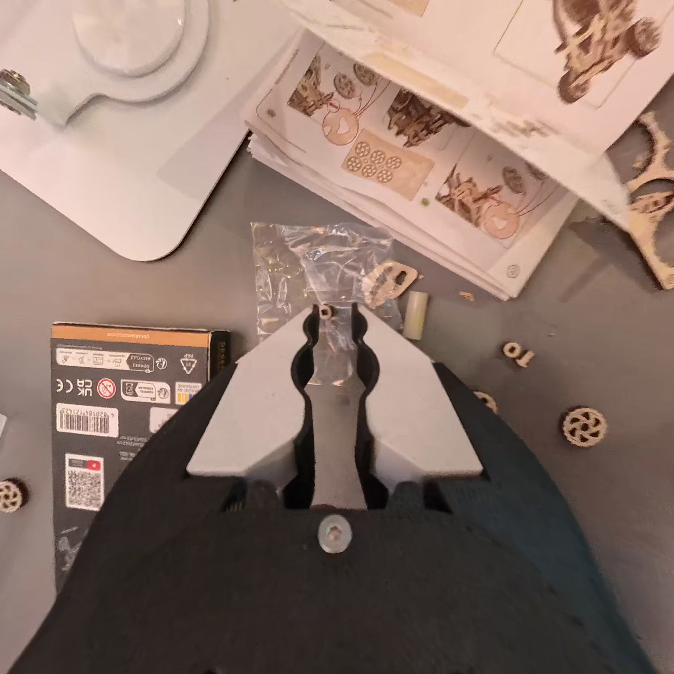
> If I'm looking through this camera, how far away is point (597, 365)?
0.154 m
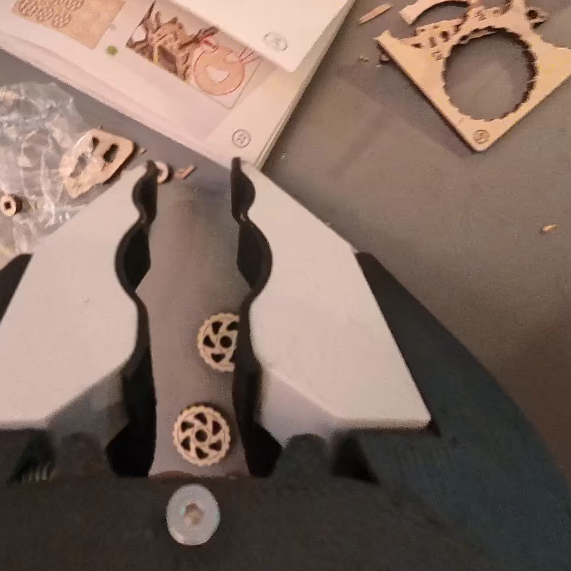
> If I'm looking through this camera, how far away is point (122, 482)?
0.054 m
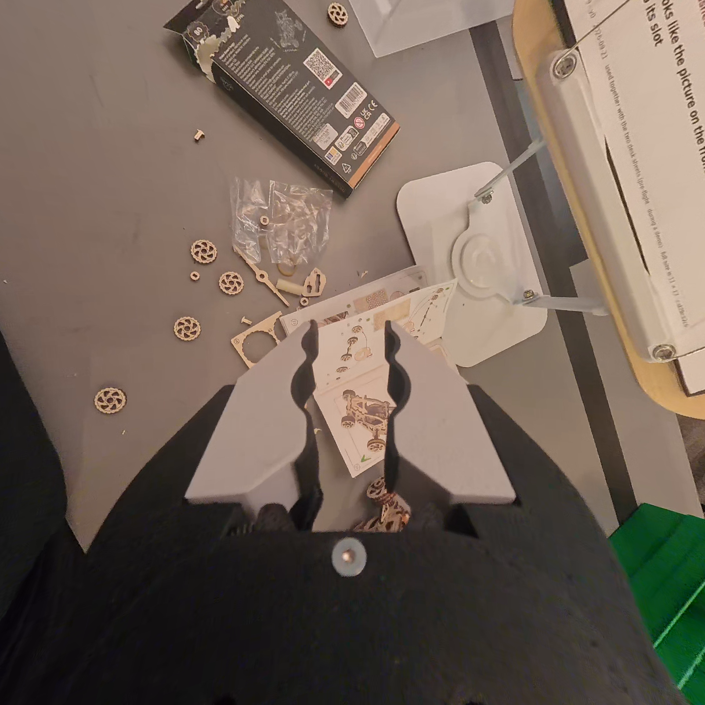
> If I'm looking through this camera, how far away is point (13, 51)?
0.232 m
